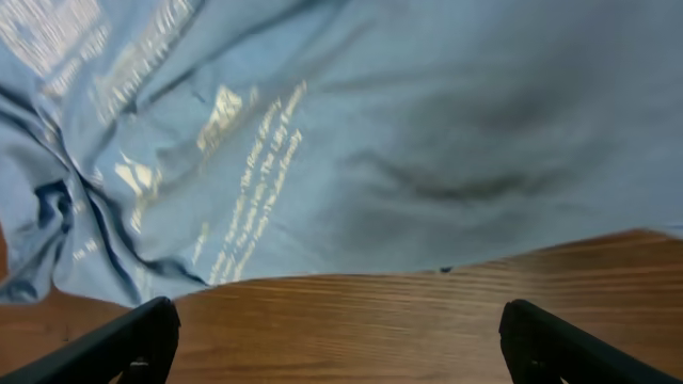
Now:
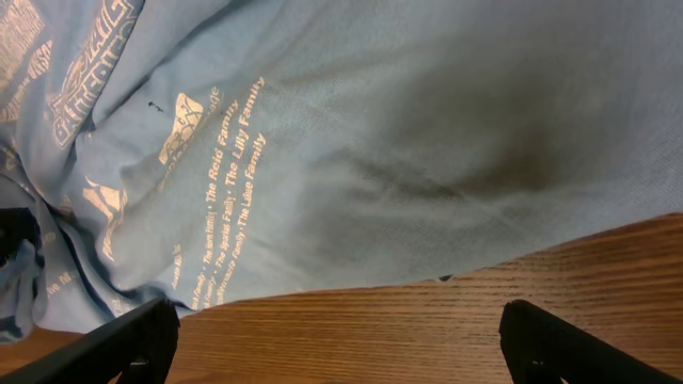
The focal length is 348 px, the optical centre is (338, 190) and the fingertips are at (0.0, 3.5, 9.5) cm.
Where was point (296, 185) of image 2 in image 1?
[323, 178]
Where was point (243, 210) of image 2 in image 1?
[271, 196]
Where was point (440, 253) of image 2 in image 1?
[445, 246]
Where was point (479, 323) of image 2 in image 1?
[470, 315]
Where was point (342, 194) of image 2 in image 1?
[363, 189]
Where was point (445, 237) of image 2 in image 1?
[451, 233]
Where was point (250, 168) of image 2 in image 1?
[285, 159]
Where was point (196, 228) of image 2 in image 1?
[225, 209]
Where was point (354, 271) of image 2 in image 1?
[365, 258]
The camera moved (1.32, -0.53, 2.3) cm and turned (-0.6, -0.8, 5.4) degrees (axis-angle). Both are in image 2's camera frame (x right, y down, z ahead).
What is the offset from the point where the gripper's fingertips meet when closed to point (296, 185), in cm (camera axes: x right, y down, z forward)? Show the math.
In image 1: (323, 178)
Lens distortion: small
Without the rotation = (323, 178) rotated by (0.6, 0.8, -5.4) degrees = (327, 176)
Shift in x = 327 - 296 = 31 px
Pixels from centre = 327 - 338 = -11 px
Depth = (focal length * move right - pixels from centre * move ahead) / shift = (348 * 1.32 - (-11) * 2.3) / 31 = (459.36 - (-25.3)) / 31 = 484.66 / 31 = 15.6 cm
Right of the camera = (x - centre x) * depth / focal length = (296 - 338) * 15.6 / 348 = -1.9 cm
Down from the camera = (y - centre y) * depth / focal length = (185 - 190) * 15.6 / 348 = -0.2 cm
From the fingertips = (right, down, depth) - fingertips = (-1.9, -0.2, 15.6) - (0.0, 3.5, 9.5) = (-1.9, -3.7, 6.1) cm
Between the fingers? no
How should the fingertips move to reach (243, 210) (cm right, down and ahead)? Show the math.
In image 1: (271, 196)
Lens distortion: small
Without the rotation = (271, 196) rotated by (0.6, 0.8, -5.4) degrees = (277, 198)
Shift in x = 277 - 243 = 34 px
Pixels from centre = 277 - 338 = -61 px
Depth = (focal length * move right - pixels from centre * move ahead) / shift = (348 * 1.32 - (-61) * 2.3) / 34 = (459.36 - (-140.3)) / 34 = 599.66 / 34 = 17.6 cm
Right of the camera = (x - centre x) * depth / focal length = (243 - 338) * 17.6 / 348 = -4.8 cm
Down from the camera = (y - centre y) * depth / focal length = (210 - 190) * 17.6 / 348 = 1.0 cm
From the fingertips = (right, down, depth) - fingertips = (-4.8, 1.0, 17.6) - (0.0, 3.5, 9.5) = (-4.8, -2.5, 8.1) cm
Between the fingers? no
